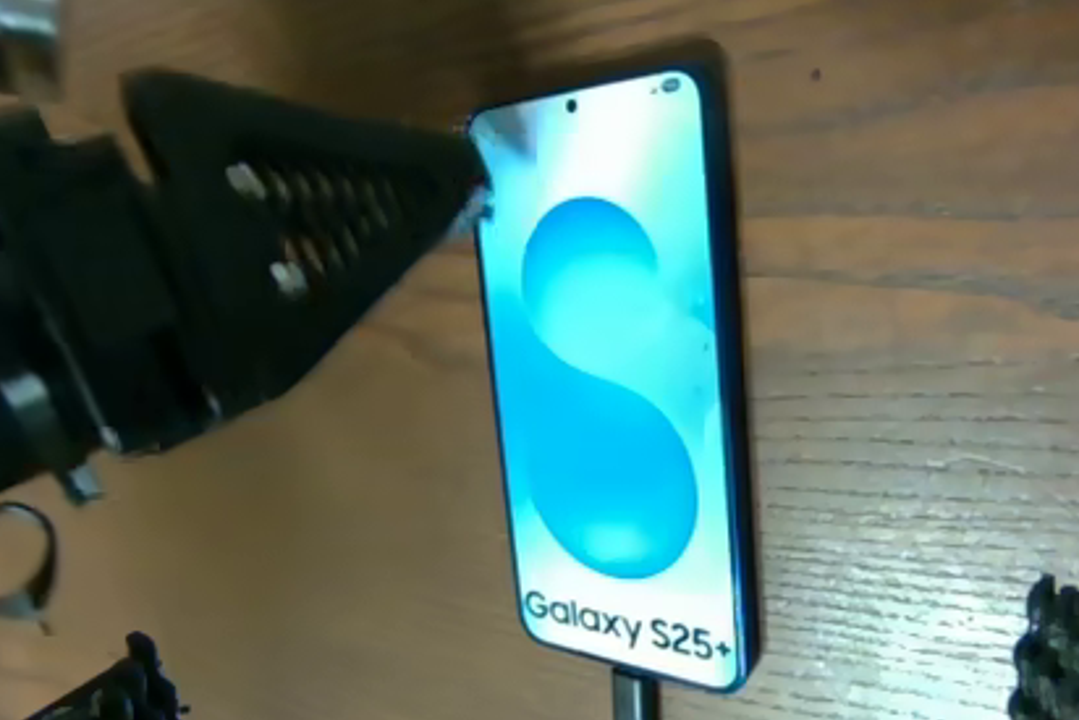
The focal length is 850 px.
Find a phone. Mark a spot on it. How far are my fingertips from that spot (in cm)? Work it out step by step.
Where the fingertips would meet: pixel (569, 703), depth ~ 9.5 cm
Phone: pixel (611, 281), depth ~ 21.5 cm
Forward = object depth - fingertip depth = 21.5 - 9.5 = 12.0 cm
Right of the fingertips ~ 1.0 cm
Down from the fingertips ~ -6.3 cm
Distance = sqrt(forward**2 + right**2 + down**2) = sqrt(12.0**2 + 1.0**2 + (-6.3)**2) = 13.6 cm
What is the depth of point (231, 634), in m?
0.38
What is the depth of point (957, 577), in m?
0.19
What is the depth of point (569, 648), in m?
0.25
